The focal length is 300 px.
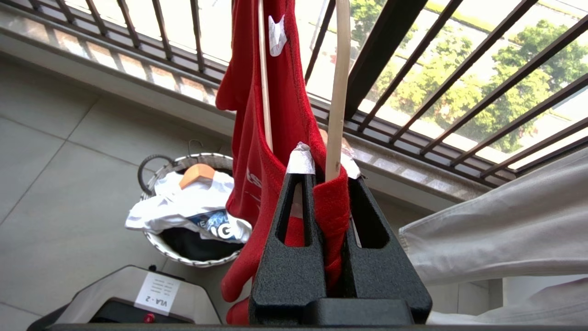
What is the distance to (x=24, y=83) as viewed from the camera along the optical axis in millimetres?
1054

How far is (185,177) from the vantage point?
32.74 inches

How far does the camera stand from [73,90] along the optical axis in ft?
3.515

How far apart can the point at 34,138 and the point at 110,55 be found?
402mm

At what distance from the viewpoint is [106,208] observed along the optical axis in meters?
0.976

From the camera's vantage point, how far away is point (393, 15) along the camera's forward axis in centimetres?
58.6

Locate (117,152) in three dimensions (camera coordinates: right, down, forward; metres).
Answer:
(-0.609, -0.049, 1.033)

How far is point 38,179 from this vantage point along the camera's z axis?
3.179ft

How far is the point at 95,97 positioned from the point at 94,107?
3.9 centimetres

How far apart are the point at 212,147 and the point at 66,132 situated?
1.588 feet

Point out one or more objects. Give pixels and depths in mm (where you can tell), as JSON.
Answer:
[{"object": "white T-shirt", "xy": [183, 206], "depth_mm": 781}, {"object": "laundry basket", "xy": [159, 241]}, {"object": "tiled floor", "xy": [55, 151], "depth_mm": 1003}]

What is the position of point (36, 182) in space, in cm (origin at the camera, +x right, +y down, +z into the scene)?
(-82.8, 4.9, 96.6)

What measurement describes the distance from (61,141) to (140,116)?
25.8 cm

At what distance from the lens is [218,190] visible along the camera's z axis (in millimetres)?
851

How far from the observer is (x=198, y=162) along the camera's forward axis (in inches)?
34.90
